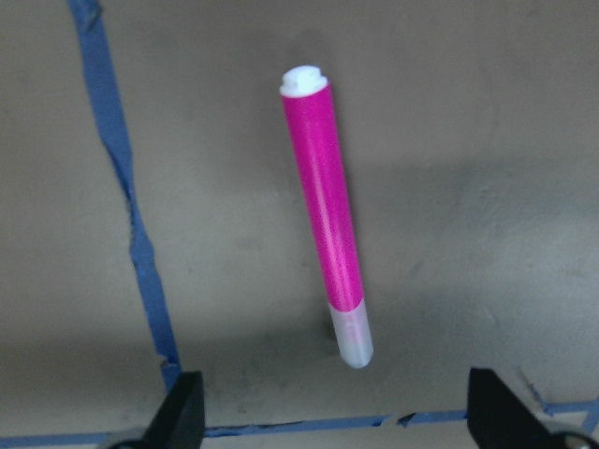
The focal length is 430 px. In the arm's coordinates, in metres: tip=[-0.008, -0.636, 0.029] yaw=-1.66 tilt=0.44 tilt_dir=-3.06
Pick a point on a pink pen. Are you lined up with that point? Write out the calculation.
Pink pen: at (306, 95)
Spot straight below the gripper: (321, 318)
Error right in the picture ≈ -0.006 m
Error up in the picture ≈ 0.099 m
Picture right, in the arm's axes = (cos(yaw), sin(yaw)) = (cos(-1.66), sin(-1.66)) = (-0.089, -0.996)
Picture up, in the arm's axes = (-sin(yaw), cos(yaw)) = (0.996, -0.089)
Move = error right × picture right + error up × picture up = -0.006 × (-0.089, -0.996) + 0.099 × (0.996, -0.089) = (0.099, -0.003) m
New position = tip + move = (-0.008, -0.636) + (0.099, -0.003) = (0.091, -0.639) m
Distance to move = √(0.099² + (-0.003)²) = 0.099 m
Lined up (within 0.02 m)? 0.099 ≥ 0.02, so no
